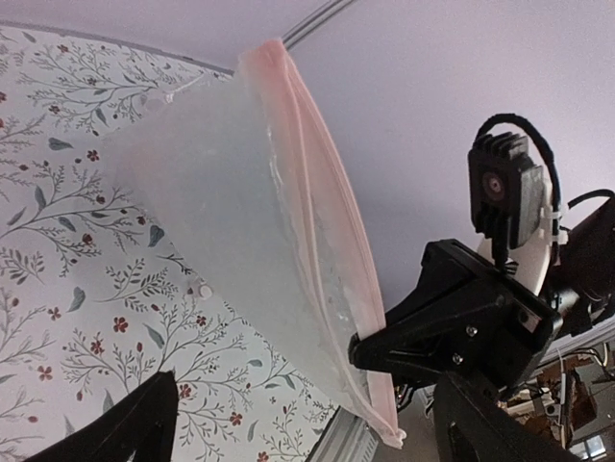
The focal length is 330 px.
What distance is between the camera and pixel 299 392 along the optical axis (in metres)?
0.433

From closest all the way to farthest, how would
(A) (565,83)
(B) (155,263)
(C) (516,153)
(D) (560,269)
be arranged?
(C) (516,153)
(D) (560,269)
(B) (155,263)
(A) (565,83)

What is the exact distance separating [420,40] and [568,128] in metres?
0.393

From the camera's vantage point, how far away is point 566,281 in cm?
17.6

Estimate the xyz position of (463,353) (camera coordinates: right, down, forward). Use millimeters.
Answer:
(89, 71, 160)

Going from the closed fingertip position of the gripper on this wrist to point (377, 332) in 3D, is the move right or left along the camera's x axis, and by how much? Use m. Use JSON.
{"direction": "right", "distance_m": 0.035}

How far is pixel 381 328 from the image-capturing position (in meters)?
0.150

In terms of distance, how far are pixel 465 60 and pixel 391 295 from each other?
0.589 meters

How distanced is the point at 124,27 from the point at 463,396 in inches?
25.31

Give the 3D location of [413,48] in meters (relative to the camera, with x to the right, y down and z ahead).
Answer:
(0.253, -0.411, 0.653)

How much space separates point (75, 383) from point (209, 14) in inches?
25.05

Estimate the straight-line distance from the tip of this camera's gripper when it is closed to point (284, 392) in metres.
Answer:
0.362

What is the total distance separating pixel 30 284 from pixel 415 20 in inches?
33.19

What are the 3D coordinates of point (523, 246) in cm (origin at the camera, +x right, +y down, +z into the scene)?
(12.1, 1.1, 15.4)

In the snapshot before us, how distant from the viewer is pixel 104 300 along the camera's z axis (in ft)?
0.900

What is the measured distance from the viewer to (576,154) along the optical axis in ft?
1.777

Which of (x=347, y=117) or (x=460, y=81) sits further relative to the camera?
(x=347, y=117)

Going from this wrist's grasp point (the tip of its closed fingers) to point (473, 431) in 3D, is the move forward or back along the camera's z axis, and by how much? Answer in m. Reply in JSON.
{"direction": "back", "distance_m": 0.027}

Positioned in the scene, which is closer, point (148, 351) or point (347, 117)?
point (148, 351)

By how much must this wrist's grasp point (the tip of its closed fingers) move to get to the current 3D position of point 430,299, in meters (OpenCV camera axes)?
(0.066, -0.014, 0.066)

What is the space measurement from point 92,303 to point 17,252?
0.289ft

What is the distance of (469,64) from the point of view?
0.609 meters

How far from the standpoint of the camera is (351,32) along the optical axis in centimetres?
70.2

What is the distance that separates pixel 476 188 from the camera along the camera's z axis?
15.2 centimetres

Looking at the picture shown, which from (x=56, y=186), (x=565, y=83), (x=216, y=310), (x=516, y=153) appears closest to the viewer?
(x=516, y=153)

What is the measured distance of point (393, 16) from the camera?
0.653m

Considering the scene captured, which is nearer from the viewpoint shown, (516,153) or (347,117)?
(516,153)
